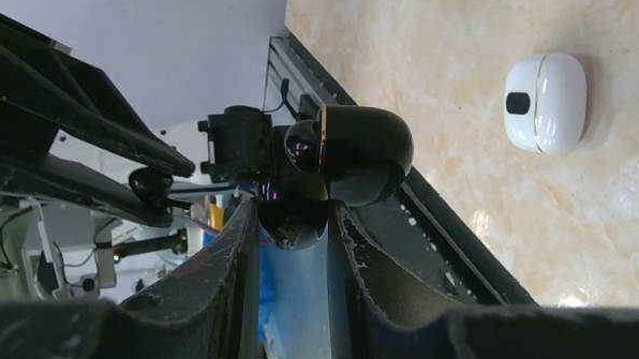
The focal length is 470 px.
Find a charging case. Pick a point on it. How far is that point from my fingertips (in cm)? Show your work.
Where the fingertips would meet: pixel (297, 207), depth: about 14.9 cm
Charging case: pixel (545, 103), depth: about 23.6 cm
Forward = object depth - fingertip depth = 23.6 - 14.9 = 8.7 cm
Right of the fingertips: about 12.4 cm
Down from the fingertips: about -4.1 cm
Straight-line distance = sqrt(forward^2 + right^2 + down^2) = sqrt(8.7^2 + 12.4^2 + (-4.1)^2) = 15.7 cm
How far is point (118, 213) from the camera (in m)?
0.167
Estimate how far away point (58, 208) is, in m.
0.804
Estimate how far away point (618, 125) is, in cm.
22.3
